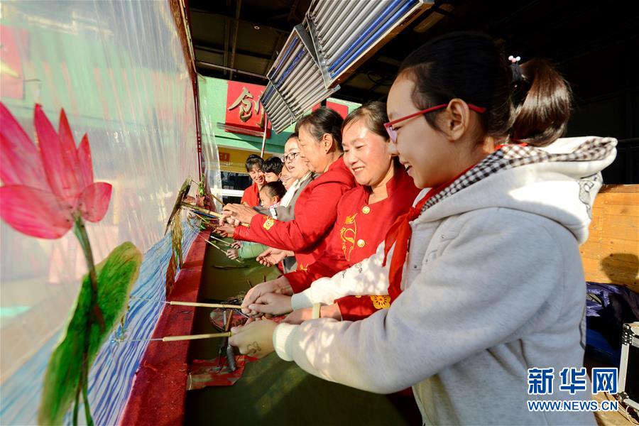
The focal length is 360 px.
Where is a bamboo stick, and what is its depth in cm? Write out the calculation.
Pixel: (190, 303)
Edge pixels: (130, 297), (240, 307)
Apparent span = √((240 − 130)² + (307 − 297)²) = 110 px
Physical span ≈ 21.0 cm
Distance from the camera = focal length × physical span ÷ apparent span = 360 × 21.0 ÷ 110 = 68.7 cm
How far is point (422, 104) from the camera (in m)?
0.470
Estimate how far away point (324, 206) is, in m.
0.952
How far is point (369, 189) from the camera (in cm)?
86.8
